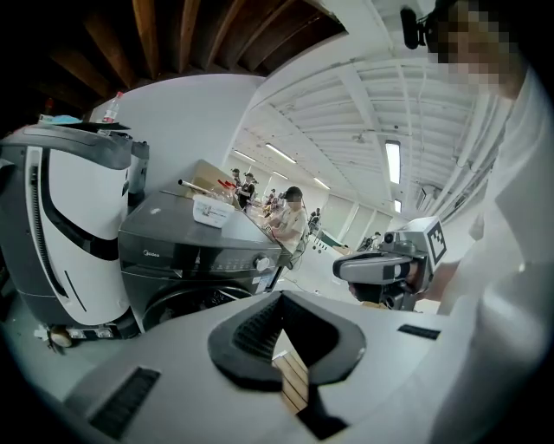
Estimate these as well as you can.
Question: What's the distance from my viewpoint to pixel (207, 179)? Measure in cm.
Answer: approx. 138.6 centimetres

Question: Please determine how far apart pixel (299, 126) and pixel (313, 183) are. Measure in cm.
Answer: approx. 317.7 centimetres

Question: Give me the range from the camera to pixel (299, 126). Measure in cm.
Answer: approx. 235.0 centimetres

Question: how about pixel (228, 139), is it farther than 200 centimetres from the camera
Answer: no

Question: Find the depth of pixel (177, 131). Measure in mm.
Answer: approx. 1020 millimetres

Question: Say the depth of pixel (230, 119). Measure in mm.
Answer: approx. 1315 millimetres

